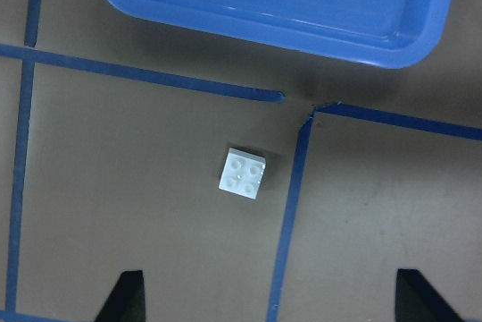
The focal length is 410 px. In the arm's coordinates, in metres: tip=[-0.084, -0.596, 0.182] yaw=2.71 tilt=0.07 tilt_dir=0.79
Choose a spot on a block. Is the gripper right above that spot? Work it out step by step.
Block: at (243, 174)
Where the gripper would land: (260, 159)
Gap right in the image ~ -0.014 m
Gap up in the image ~ -0.012 m
Image right, in the arm's axes = (cos(yaw), sin(yaw)) = (cos(2.71), sin(2.71)) = (-0.908, 0.418)
Image up, in the arm's axes = (-sin(yaw), cos(yaw)) = (-0.418, -0.908)
Move = gap right * image right + gap up * image up = -0.014 * (-0.908, 0.418) + (-0.012) * (-0.418, -0.908) = (0.018, 0.005) m
New position = tip + move = (-0.084, -0.596) + (0.018, 0.005) = (-0.066, -0.591) m
Length of the move = sqrt(0.018**2 + 0.005**2) = 0.019 m
Lined up (within 0.02 m)? 0.019 < 0.02, so yes
